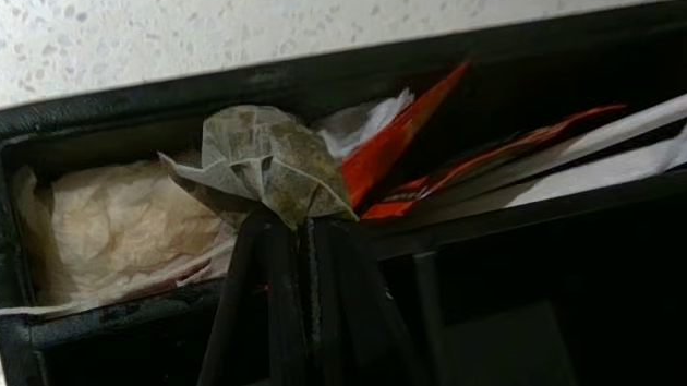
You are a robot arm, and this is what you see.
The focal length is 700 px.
**Question:** What's the length of the vector from the point at (x=273, y=129) to the point at (x=130, y=40) in inches? Digits only.
**Answer:** 4.3

**Question:** Which is further into the scene, the point at (x=273, y=129) or the point at (x=92, y=77)?
**Answer:** point at (x=92, y=77)

**Question:** Compute the depth of the point at (x=255, y=136) in camera coordinates. Use inches. Digits only.
**Answer:** 5.5

**Question:** Is the point at (x=458, y=376) at less than 3 inches from the camera? Answer yes or no.
**Answer:** no

**Question:** Compute the depth difference, the point at (x=472, y=0) minus the point at (x=130, y=40). Use inches. Digits only.
**Answer:** 1.9

**Question:** Need depth of the point at (x=33, y=62) from the camera. Use inches. Digits only.
**Answer:** 8.4

**Question:** How far is the point at (x=33, y=62) from the point at (x=92, y=77) in inches? Digits only.
**Answer:** 0.7

